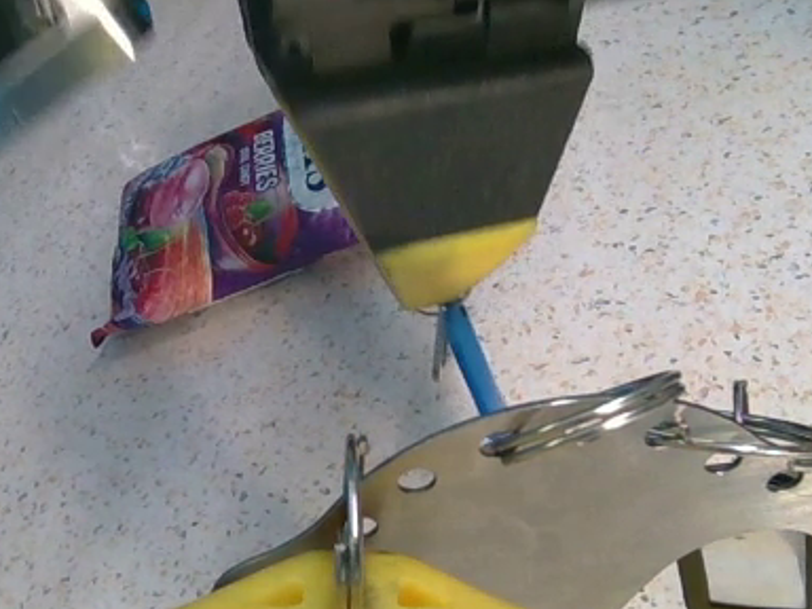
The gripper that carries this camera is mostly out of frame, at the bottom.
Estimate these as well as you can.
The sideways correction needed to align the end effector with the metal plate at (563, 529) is 2.8 cm right.
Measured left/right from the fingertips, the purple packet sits 5.4 cm left.
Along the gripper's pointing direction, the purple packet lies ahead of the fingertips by 28.4 cm.
